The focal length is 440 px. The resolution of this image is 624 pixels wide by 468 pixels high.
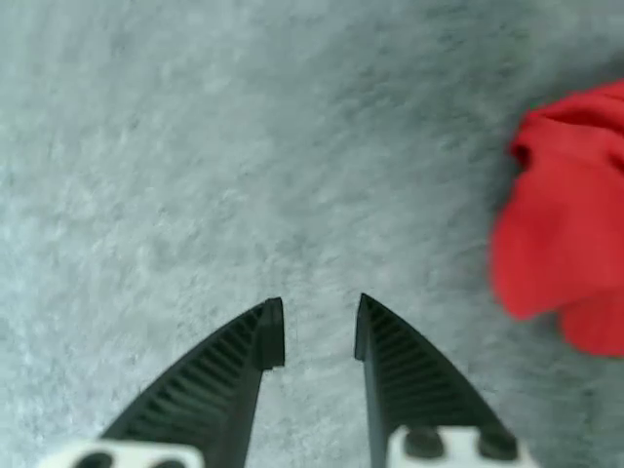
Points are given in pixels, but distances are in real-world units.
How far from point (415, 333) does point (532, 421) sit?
6.53 inches

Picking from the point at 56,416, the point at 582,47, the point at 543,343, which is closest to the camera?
the point at 582,47

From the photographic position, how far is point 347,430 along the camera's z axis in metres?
0.241

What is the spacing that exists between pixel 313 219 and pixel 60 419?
0.187 m

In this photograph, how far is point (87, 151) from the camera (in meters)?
0.221

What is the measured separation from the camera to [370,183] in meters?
0.214

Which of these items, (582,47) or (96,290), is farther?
(96,290)

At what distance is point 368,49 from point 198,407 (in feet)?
0.567

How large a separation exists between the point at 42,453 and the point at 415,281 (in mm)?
239

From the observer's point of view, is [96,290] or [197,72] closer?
[197,72]

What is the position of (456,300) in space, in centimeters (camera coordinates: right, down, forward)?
(7.4, 3.3, 22.3)

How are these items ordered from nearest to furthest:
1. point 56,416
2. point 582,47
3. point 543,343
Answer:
point 582,47 → point 543,343 → point 56,416

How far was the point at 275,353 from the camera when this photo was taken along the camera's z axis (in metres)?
0.122

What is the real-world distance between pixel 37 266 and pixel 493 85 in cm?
24.6

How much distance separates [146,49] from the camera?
0.209 m

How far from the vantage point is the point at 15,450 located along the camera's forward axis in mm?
259

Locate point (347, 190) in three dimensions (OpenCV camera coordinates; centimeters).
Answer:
(1.8, -2.2, 21.5)

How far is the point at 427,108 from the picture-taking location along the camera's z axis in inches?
8.11

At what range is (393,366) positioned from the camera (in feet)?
0.332

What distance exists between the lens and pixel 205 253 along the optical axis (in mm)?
226

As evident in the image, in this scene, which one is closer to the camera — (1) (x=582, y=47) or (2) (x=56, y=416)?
(1) (x=582, y=47)

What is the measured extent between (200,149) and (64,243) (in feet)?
0.291

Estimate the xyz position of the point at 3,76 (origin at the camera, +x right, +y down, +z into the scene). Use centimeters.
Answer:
(-15.1, -7.8, 21.6)
